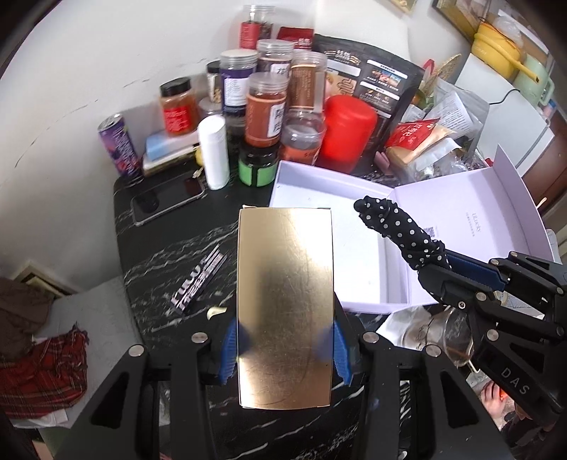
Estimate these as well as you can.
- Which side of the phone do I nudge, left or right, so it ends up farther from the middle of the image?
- Right
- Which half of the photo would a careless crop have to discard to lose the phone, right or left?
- Left
